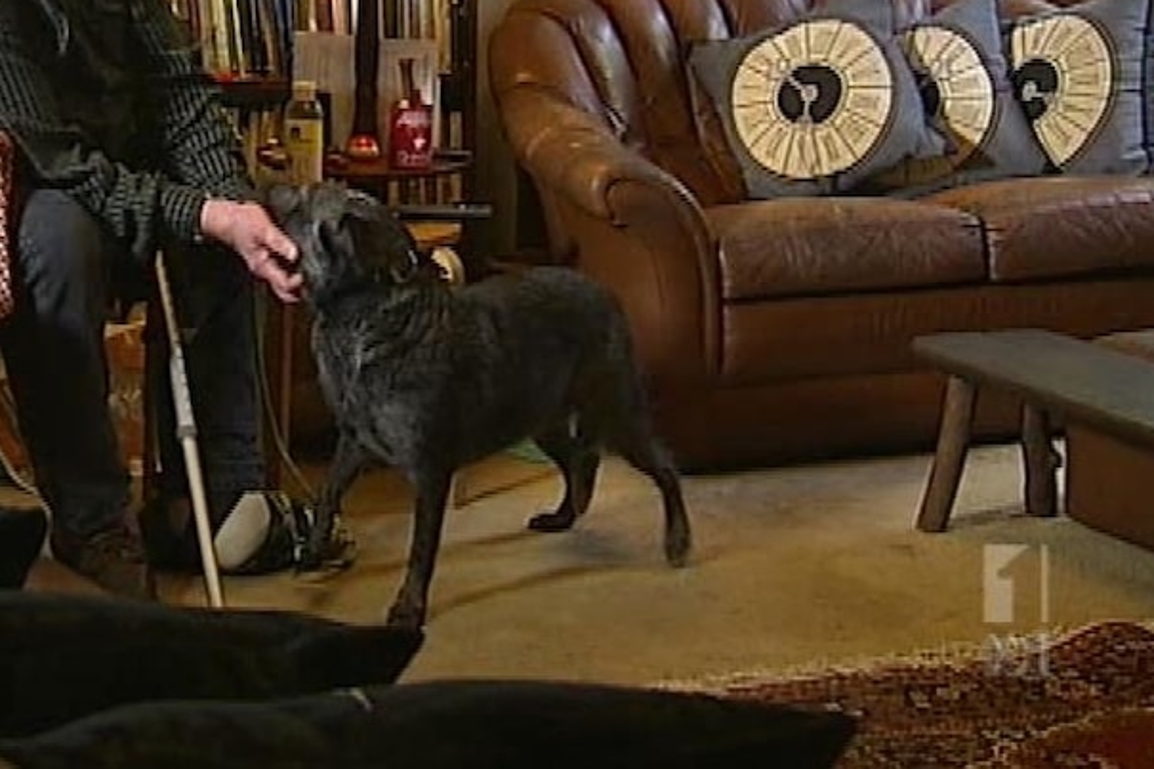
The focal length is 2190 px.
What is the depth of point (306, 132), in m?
3.779
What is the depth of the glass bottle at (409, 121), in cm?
393.2
